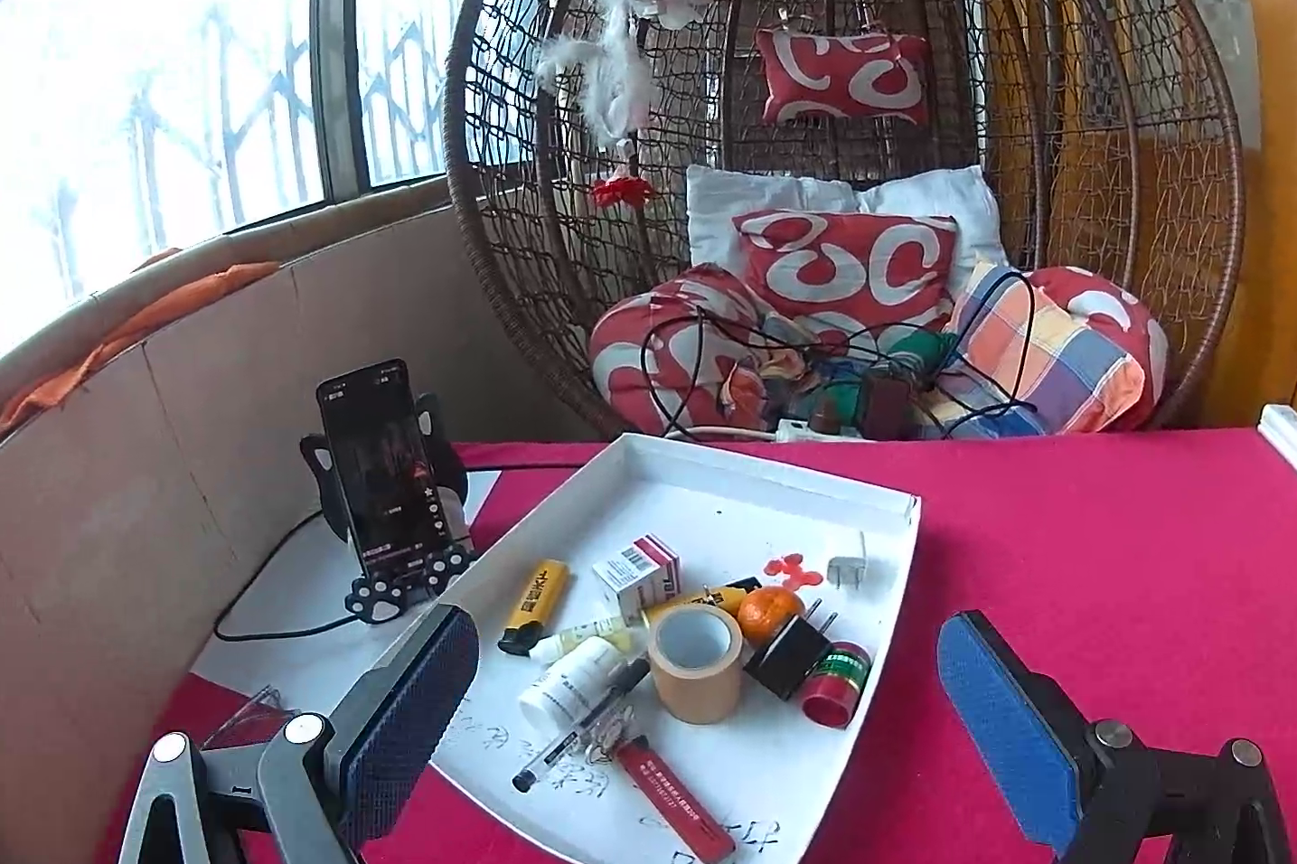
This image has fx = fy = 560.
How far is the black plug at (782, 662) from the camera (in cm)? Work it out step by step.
True size ≈ 4.2 cm
Edges: (763, 687), (812, 625)
Size in pixels = sqrt((812 - 763)^2 + (687 - 625)^2) = 79 px
Depth = focal length * true size / size in pixels = 560 * 4.2 / 79 = 29.8 cm
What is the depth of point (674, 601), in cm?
35.8
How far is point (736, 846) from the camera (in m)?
0.214
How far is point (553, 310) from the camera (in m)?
0.616
